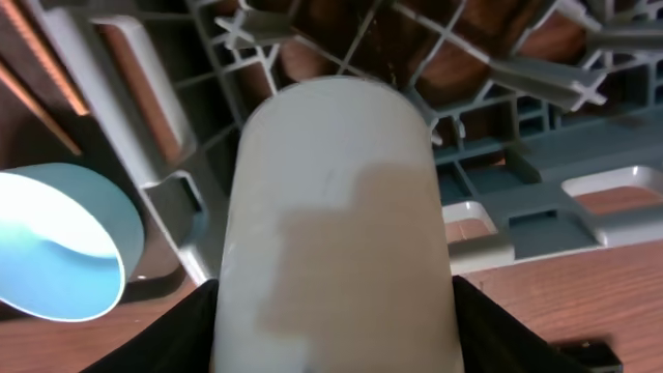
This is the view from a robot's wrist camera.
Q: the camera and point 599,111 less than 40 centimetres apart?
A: yes
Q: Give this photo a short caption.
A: Gripper holding a pale object over a rack
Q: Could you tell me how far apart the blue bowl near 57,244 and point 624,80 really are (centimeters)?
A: around 40.5 centimetres
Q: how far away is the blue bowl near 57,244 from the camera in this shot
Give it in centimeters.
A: around 27.0 centimetres
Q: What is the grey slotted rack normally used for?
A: Holding dishes while they dry
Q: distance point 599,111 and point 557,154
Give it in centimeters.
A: around 4.9 centimetres
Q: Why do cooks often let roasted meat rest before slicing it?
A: Resting helps the meat keep more of its juices when it is cut.
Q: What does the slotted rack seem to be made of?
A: It looks like it is made of plastic.
